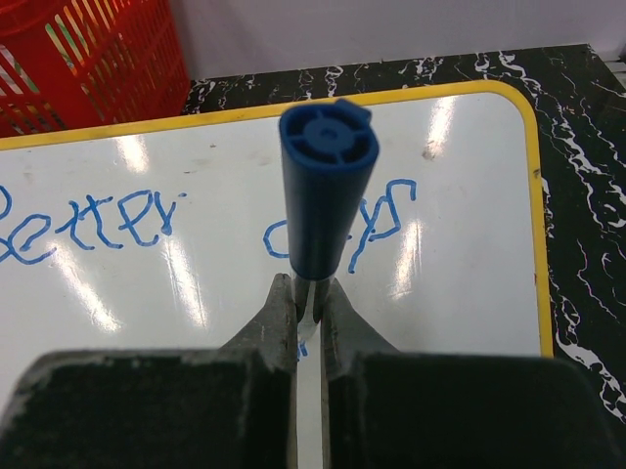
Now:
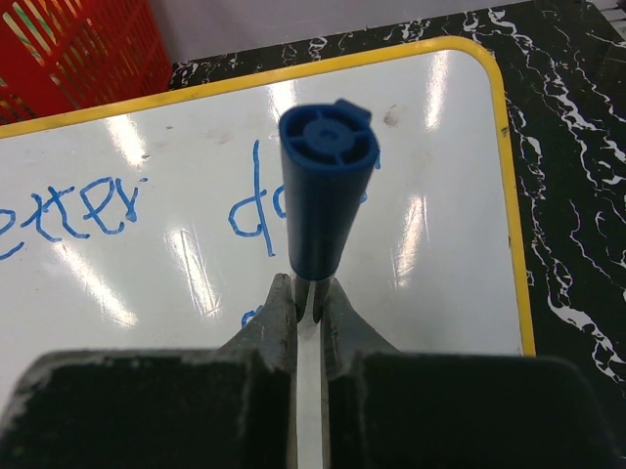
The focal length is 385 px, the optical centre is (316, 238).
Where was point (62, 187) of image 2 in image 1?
[100, 196]
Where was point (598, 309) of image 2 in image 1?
[605, 348]
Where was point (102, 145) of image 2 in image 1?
[144, 158]
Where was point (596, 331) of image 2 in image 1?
[603, 371]
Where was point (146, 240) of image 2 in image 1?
[179, 254]
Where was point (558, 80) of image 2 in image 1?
[565, 124]
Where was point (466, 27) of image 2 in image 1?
[477, 68]
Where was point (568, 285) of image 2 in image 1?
[576, 323]
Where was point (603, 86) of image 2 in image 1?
[608, 133]
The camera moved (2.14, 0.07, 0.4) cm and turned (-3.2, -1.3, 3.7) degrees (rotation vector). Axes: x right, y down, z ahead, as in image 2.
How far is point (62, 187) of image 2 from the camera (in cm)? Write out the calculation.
Match in image 1: (100, 196)
Lens distortion: small
Without the rotation = (100, 196) rotated by (3.2, 1.3, -3.7) degrees = (107, 188)
Disparity in x = 107 − 62 = 45 px
Pixels from centre = 107 − 316 = -209 px
Depth = (focal length × move right − pixels from centre × move ahead) / disparity = (385 × 2.14 − (-209) × 0.4) / 45 = (823.9 − (-83.6)) / 45 = 907.5 / 45 = 20.2 cm
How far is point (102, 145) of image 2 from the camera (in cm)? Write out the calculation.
Match in image 1: (144, 158)
Lens distortion: small
Without the rotation = (144, 158) rotated by (3.2, 1.3, -3.7) degrees = (147, 147)
Disparity in x = 147 − 102 = 45 px
Pixels from centre = 147 − 316 = -169 px
Depth = (focal length × move right − pixels from centre × move ahead) / disparity = (385 × 2.14 − (-169) × 0.4) / 45 = (823.9 − (-67.6)) / 45 = 891.5 / 45 = 19.8 cm
